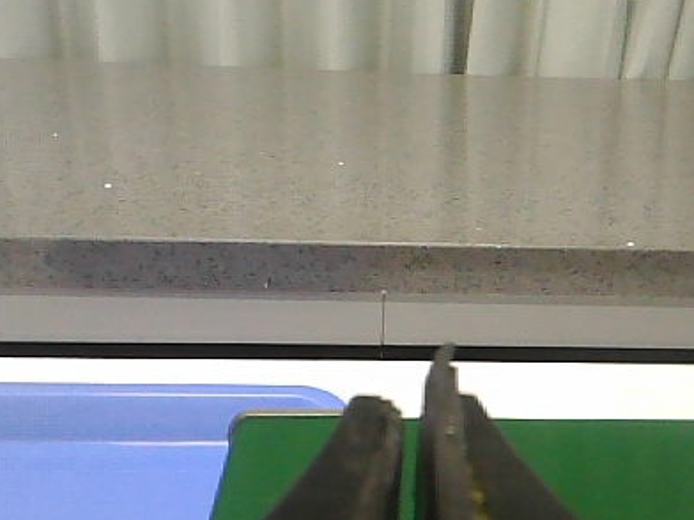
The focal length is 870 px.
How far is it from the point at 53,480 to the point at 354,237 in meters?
0.245

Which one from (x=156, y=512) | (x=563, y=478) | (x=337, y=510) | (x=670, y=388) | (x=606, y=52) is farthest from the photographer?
(x=606, y=52)

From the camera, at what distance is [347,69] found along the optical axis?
3.834 feet

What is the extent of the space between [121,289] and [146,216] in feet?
0.197

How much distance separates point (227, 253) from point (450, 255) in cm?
15.6

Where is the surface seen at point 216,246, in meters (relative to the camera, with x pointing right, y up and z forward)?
(-0.090, 0.009, 0.613)

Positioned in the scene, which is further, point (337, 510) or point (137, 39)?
point (137, 39)

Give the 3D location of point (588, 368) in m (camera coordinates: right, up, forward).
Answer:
(0.179, -0.081, 0.632)

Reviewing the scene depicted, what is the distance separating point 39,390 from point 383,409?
484 mm

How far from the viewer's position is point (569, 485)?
15.93 inches

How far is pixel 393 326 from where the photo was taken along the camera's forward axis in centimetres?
63.8

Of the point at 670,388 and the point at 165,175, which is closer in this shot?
the point at 670,388

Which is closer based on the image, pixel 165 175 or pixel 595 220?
pixel 595 220

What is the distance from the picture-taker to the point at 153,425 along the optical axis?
54.6cm

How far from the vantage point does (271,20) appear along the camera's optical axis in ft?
3.845

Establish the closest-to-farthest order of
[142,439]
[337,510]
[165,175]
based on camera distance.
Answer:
[337,510] → [142,439] → [165,175]

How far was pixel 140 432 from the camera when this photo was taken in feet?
1.796

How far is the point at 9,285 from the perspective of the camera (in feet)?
2.078

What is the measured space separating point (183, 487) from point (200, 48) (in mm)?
798

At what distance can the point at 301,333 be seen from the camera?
0.644 metres

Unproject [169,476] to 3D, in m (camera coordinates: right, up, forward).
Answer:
(-0.102, -0.126, 0.518)

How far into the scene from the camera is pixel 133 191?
708 millimetres

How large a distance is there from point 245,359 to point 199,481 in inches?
5.85
